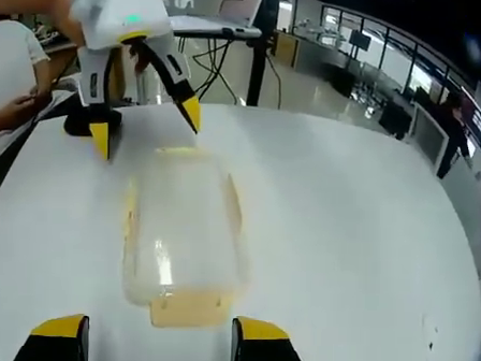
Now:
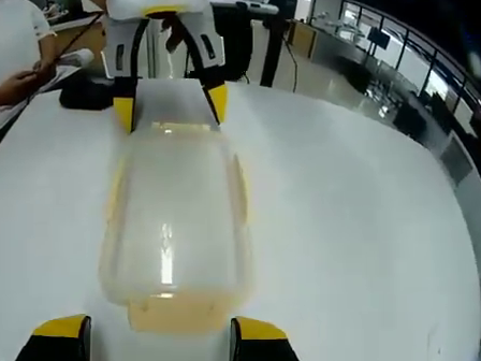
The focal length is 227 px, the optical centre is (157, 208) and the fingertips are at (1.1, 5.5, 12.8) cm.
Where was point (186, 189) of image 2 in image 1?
[188, 205]
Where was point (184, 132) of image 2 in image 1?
[183, 155]
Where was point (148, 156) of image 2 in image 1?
[154, 177]
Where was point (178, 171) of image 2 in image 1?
[181, 190]
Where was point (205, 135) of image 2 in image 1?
[202, 157]
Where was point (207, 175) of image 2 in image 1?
[206, 192]
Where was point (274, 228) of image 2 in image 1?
[265, 233]
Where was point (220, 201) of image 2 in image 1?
[218, 213]
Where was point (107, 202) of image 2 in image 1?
[124, 220]
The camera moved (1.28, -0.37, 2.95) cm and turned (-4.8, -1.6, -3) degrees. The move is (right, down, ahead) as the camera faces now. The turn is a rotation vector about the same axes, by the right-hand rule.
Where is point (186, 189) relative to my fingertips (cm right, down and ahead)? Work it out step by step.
Match in image 1: (188, 205)
Lens distortion: small
With the camera's turn undone = (188, 205) rotated by (4.8, 1.6, 3) degrees = (195, 188)
Parallax in x = 195 − 186 = 9 px, too small to triangulate
Estimated depth ≈ 19.8 cm
Right of the camera = (x − centre x) × depth ÷ focal length = (186 − 157) × 19.8 ÷ 227 = 2.5 cm
Down from the camera = (y − centre y) × depth ÷ focal length = (189 − 208) × 19.8 ÷ 227 = -1.7 cm
Offset = (right, down, depth) − fingertips = (2.5, -1.7, 19.8) − (1.1, 5.5, 12.8) = (1.4, -7.2, 7.0) cm
Between the fingers? no
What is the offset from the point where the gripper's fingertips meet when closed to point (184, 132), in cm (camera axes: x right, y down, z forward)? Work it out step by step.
Match in image 1: (183, 155)
Lens distortion: small
With the camera's turn undone = (183, 155) rotated by (4.8, 1.6, 3) degrees = (193, 136)
Parallax in x = 193 − 184 = 9 px, too small to triangulate
Estimated depth ≈ 24.5 cm
Right of the camera ≈ 3.0 cm
Down from the camera ≈ -8.6 cm
Offset = (right, down, depth) − fingertips = (3.0, -8.6, 24.5) − (1.1, 5.5, 12.8) = (1.9, -14.1, 11.7) cm
Between the fingers? no
